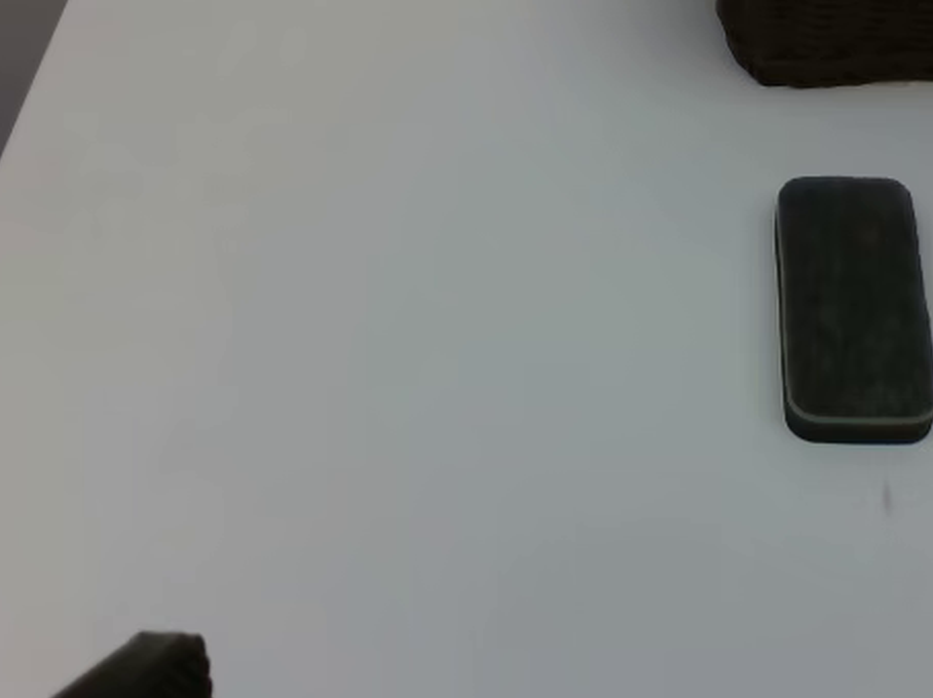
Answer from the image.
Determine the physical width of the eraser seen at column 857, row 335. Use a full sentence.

In reality, the eraser seen at column 857, row 335 is 5.1 centimeters wide.

